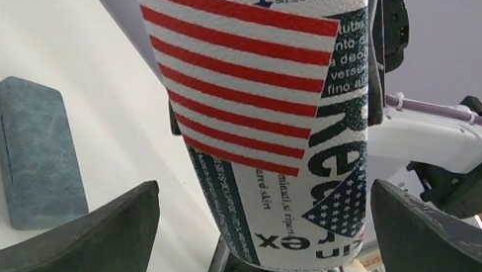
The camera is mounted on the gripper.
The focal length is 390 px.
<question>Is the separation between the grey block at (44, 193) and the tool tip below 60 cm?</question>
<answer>yes</answer>
